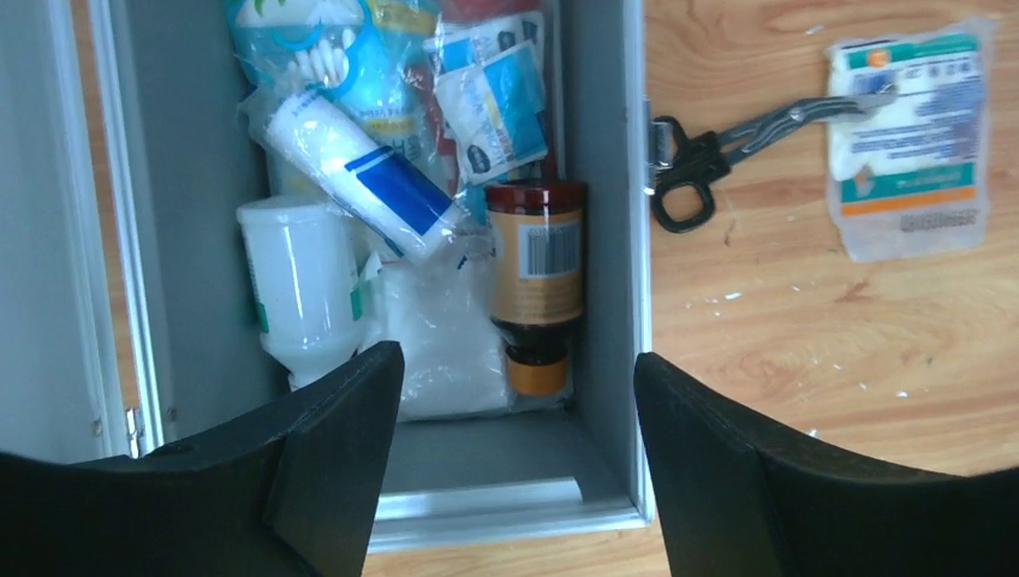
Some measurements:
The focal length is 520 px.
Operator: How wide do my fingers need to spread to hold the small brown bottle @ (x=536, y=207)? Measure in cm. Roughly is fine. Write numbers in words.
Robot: four centimetres
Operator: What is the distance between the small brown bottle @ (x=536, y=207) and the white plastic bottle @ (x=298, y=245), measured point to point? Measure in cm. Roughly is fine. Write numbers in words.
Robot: ten centimetres
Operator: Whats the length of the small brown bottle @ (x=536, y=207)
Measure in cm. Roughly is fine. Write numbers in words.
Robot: ten centimetres
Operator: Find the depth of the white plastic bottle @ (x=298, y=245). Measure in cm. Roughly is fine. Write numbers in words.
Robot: twenty-one centimetres
